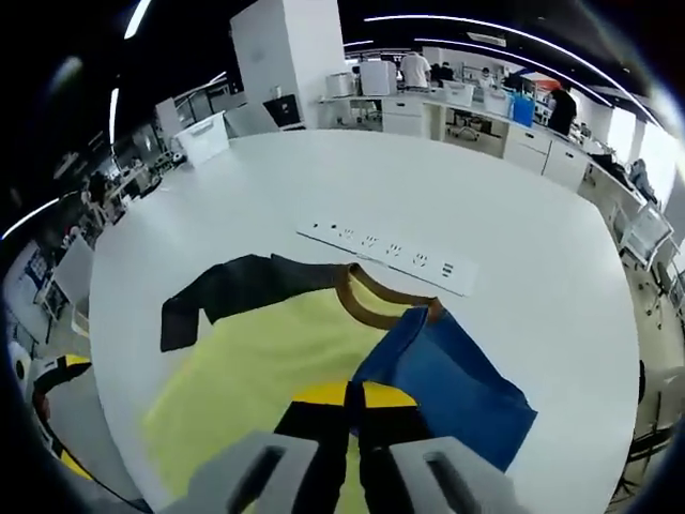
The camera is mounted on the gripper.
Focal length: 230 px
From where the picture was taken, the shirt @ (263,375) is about 229 mm away.
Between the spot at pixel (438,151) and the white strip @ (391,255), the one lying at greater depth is the spot at pixel (438,151).
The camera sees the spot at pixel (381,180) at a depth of 476 mm.
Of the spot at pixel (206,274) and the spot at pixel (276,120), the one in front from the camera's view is the spot at pixel (206,274).
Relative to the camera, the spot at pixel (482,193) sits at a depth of 424 mm.
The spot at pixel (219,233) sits 420 mm from the camera.
